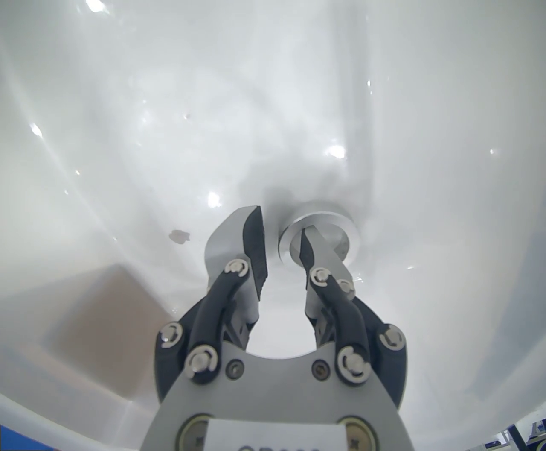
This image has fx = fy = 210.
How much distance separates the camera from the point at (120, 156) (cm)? Approximately 10.4 cm.
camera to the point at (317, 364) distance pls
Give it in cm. It's about 6.3 cm away.
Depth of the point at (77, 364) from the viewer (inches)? Around 3.9 in.
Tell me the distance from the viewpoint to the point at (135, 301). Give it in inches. I'd say 5.6 in.
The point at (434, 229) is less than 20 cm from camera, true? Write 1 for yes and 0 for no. 1
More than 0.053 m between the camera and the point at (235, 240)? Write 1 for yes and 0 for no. 1
